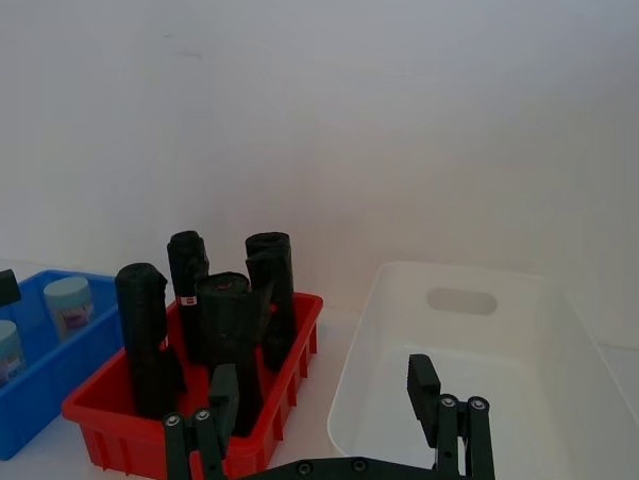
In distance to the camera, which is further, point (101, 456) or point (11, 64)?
point (11, 64)

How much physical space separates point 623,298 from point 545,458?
25.1 cm

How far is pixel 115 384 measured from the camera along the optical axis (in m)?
0.393

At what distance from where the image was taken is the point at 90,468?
367 millimetres

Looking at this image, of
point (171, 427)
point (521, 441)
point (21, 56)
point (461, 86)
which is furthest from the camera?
point (21, 56)

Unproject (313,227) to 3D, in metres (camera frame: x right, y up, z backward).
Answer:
(-0.009, 0.018, -0.583)

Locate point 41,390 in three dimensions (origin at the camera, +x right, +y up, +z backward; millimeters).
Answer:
(-268, -145, -395)

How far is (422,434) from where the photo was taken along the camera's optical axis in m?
0.397

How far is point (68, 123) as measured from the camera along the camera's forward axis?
0.625m

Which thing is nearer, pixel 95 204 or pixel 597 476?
pixel 597 476

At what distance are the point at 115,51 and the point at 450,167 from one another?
1.541 feet

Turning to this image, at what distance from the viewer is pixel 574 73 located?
0.433m

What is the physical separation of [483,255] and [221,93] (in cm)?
39.8

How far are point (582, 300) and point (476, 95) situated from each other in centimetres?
28.5

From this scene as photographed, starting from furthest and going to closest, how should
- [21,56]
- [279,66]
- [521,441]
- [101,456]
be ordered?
[21,56], [279,66], [521,441], [101,456]

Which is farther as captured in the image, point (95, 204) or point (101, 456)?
point (95, 204)

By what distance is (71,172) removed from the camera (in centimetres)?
65.7

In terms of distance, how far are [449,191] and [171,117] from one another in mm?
385

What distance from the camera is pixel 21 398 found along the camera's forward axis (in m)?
0.375

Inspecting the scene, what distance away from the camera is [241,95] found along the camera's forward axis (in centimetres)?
54.0

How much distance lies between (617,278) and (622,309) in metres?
0.043

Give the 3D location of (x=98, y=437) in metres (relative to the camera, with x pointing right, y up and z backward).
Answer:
(-0.185, -0.166, -0.344)

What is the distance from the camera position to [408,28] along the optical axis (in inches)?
18.13
